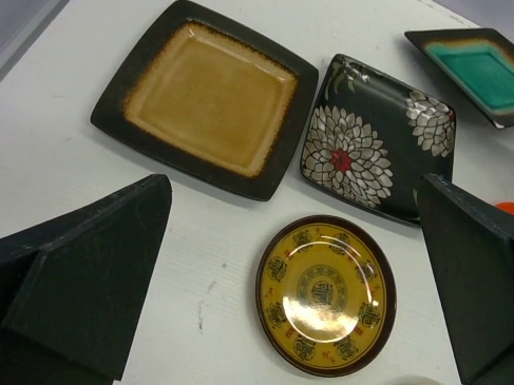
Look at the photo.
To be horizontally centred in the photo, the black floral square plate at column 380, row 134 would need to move left.
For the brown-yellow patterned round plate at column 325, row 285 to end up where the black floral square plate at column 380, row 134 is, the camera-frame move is 7.2cm to the right, 15.1cm up and 10.1cm forward.
